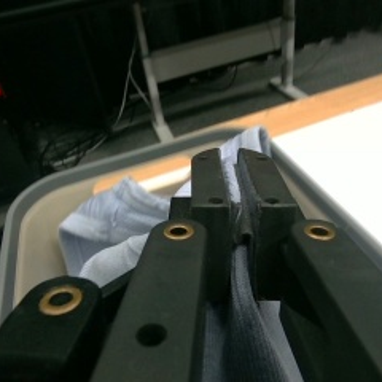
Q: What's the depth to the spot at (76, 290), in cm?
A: The spot at (76, 290) appears at a camera distance of 6 cm.
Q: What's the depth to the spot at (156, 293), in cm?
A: The spot at (156, 293) appears at a camera distance of 6 cm.
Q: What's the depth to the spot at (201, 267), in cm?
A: The spot at (201, 267) appears at a camera distance of 7 cm.
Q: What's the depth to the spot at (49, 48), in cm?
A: The spot at (49, 48) appears at a camera distance of 149 cm.
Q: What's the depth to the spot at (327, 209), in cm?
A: The spot at (327, 209) appears at a camera distance of 21 cm.
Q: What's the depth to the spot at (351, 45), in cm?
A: The spot at (351, 45) appears at a camera distance of 235 cm.
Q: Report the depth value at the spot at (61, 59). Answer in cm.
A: From the lens, the spot at (61, 59) is about 150 cm away.
